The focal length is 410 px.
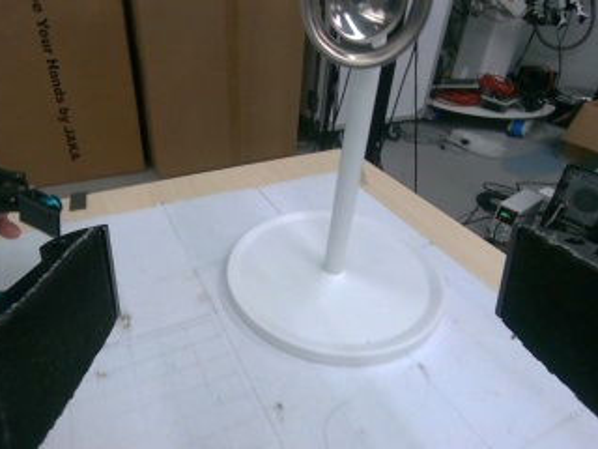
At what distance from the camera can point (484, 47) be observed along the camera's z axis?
261.6 centimetres

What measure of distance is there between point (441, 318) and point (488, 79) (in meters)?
2.676

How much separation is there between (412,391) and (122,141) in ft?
5.711

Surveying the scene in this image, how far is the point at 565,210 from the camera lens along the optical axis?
1460mm

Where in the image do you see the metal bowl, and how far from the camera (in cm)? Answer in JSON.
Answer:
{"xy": [363, 27], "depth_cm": 25.9}

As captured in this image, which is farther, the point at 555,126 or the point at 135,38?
the point at 555,126

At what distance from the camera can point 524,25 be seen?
261.9 cm

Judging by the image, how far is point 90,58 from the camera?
1.510 m

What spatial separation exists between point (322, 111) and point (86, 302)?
2163 millimetres

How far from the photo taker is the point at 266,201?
520mm

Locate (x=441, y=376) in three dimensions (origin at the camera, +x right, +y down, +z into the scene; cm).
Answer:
(10.9, 11.7, 32.1)

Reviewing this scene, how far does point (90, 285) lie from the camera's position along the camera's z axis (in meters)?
0.076

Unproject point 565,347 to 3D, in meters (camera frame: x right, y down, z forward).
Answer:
(0.048, 0.022, 0.078)

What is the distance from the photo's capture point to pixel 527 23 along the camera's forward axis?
2514 mm

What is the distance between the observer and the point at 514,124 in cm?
261.5

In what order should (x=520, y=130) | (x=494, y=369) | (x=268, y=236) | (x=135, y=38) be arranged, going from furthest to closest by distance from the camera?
(x=520, y=130) > (x=135, y=38) > (x=268, y=236) > (x=494, y=369)

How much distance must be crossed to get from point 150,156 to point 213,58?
22.17 inches

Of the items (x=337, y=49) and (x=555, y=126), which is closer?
(x=337, y=49)
